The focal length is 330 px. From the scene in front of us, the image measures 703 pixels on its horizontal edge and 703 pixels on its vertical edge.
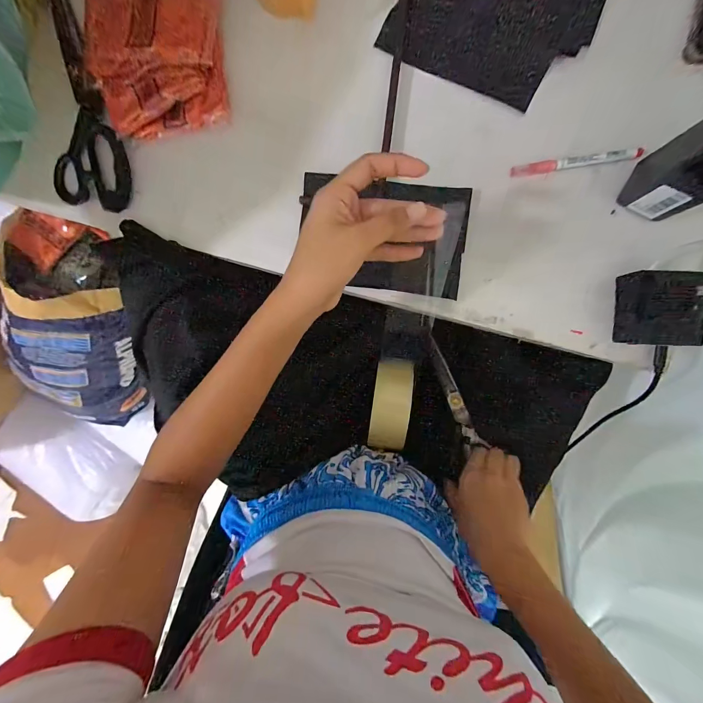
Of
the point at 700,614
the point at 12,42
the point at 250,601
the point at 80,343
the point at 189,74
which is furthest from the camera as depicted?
the point at 80,343

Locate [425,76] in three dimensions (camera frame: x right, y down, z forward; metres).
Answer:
(0.085, -0.315, 0.377)

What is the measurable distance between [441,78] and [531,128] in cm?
11.9

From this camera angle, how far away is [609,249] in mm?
378

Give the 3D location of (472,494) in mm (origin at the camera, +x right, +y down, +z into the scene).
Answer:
(133, 157, 361)

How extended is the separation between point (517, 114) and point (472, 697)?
0.514m

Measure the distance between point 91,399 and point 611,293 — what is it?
1.184 meters

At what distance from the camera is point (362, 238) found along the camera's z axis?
0.228 metres

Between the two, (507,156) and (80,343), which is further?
(80,343)

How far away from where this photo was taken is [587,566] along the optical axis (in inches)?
21.95

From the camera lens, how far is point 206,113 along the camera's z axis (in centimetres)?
37.5

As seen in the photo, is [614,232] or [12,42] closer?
[12,42]

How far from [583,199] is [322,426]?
41.8 cm

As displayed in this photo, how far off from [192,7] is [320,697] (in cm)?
58.3

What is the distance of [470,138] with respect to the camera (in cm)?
38.5

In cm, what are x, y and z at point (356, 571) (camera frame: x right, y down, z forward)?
(0.4, 18.6, 27.8)

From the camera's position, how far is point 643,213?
358mm

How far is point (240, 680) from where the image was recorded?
0.519 ft

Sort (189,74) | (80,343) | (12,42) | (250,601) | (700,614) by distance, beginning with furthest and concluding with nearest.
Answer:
(80,343) → (700,614) → (189,74) → (12,42) → (250,601)

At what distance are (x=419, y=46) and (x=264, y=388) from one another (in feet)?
1.330

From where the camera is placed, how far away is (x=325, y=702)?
0.154 m

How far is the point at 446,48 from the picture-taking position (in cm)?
35.9
